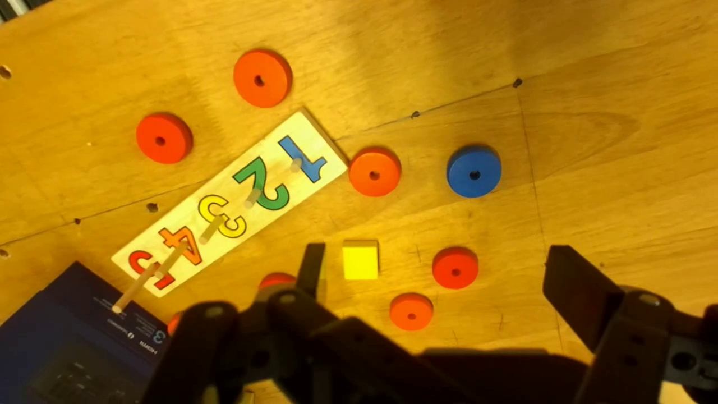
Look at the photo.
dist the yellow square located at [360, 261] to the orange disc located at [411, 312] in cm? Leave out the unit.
6.9

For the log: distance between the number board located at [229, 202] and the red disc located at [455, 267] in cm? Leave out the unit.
18.4

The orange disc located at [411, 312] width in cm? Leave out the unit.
3.8

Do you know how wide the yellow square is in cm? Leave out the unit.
2.9

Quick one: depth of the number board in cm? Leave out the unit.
31.3

